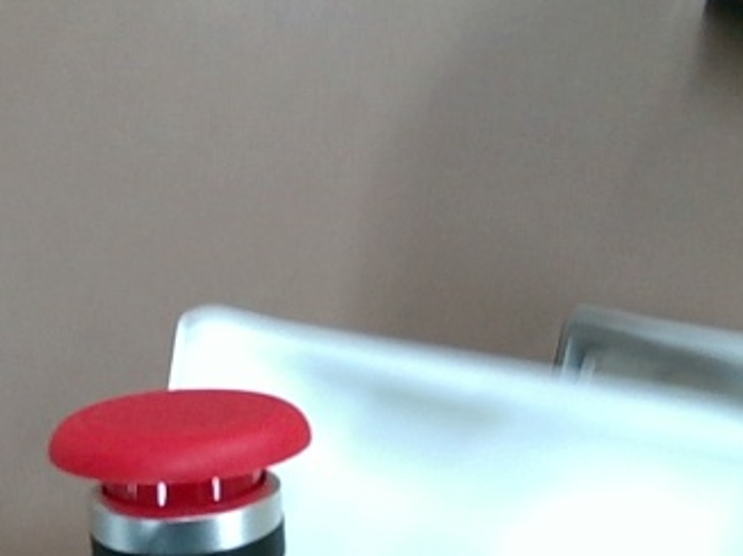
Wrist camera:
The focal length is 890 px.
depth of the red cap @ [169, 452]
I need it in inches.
around 5.0in
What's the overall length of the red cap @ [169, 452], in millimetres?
around 36mm
